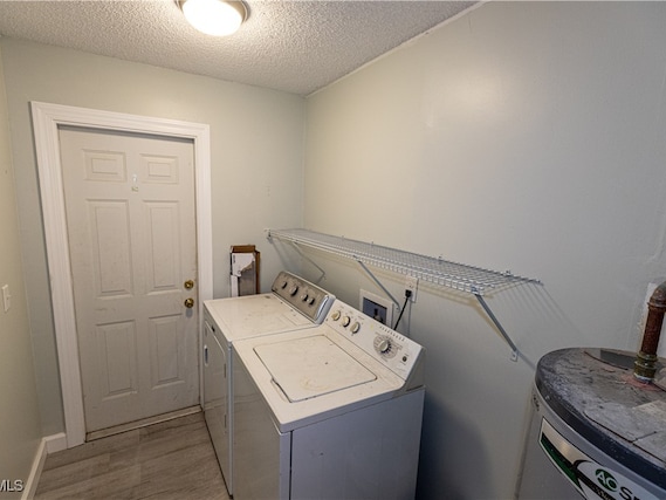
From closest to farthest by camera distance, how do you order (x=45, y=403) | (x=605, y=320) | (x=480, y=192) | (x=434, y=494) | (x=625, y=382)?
(x=625, y=382), (x=605, y=320), (x=480, y=192), (x=434, y=494), (x=45, y=403)

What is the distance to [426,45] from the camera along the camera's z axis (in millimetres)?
1458

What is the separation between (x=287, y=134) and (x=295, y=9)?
3.73 ft

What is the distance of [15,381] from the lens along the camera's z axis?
1.52 m

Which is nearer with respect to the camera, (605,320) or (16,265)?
(605,320)

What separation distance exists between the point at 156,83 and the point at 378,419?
2.24m

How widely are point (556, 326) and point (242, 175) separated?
2014 millimetres

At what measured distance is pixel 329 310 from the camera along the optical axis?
5.94ft

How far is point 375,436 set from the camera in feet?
4.01

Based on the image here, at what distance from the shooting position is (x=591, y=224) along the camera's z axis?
98 centimetres

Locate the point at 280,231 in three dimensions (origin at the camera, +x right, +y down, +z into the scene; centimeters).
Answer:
(-42, -15, 246)

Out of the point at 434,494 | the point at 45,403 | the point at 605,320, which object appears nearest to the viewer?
the point at 605,320

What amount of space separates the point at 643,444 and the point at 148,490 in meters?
2.23

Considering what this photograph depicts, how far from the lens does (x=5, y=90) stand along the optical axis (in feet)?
5.12

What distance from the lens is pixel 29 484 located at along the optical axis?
1.61 meters

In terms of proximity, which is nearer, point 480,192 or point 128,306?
point 480,192

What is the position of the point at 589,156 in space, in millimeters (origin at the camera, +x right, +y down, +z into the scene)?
(764, -281, 981)

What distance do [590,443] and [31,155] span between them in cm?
255

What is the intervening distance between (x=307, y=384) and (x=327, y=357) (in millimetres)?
237

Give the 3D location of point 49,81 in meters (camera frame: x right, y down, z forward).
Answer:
(-1.57, -0.93, 1.65)

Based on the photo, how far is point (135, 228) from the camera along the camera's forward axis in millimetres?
2029

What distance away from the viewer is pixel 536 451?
70cm
